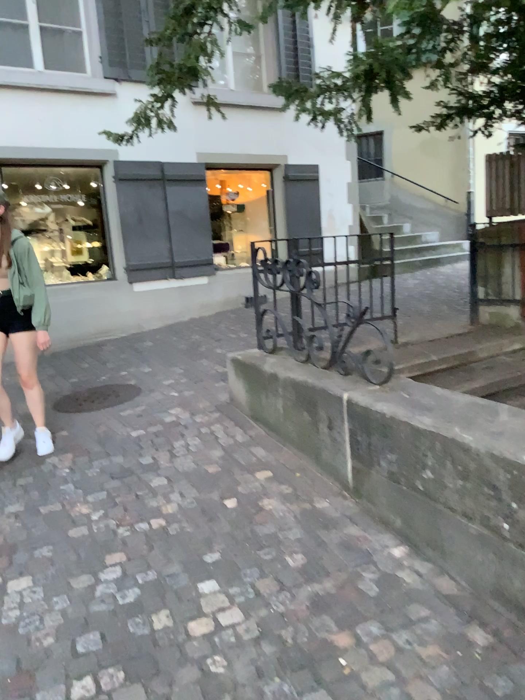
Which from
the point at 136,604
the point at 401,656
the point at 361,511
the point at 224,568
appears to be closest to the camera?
the point at 401,656

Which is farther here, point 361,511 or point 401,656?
point 361,511

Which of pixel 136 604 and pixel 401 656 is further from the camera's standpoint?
pixel 136 604

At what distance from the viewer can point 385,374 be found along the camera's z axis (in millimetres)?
3246

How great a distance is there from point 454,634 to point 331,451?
3.94 ft

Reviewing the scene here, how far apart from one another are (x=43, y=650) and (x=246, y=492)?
1.29m

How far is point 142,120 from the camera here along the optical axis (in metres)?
2.80

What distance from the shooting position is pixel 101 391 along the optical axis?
15.7 feet

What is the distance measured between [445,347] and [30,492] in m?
3.45

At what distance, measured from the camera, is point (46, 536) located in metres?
2.79

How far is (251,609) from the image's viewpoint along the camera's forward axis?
2.20 m

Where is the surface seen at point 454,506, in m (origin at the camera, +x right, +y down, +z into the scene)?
(0.76, 0.64, 2.29)

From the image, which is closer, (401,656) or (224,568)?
(401,656)

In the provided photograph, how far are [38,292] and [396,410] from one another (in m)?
2.26

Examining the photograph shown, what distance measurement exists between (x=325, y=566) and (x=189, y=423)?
1.84m

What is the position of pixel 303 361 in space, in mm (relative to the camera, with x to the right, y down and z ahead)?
(275, 122, 3803)

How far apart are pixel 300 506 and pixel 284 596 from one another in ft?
2.31

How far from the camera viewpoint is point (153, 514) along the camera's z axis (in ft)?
9.59

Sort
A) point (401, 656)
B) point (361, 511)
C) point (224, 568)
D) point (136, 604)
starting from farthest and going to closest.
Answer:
1. point (361, 511)
2. point (224, 568)
3. point (136, 604)
4. point (401, 656)

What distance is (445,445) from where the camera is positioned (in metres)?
2.29

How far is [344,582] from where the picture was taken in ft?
7.68

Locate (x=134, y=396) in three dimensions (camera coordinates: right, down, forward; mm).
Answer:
(-1026, 437, 4691)

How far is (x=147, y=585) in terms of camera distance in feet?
7.78
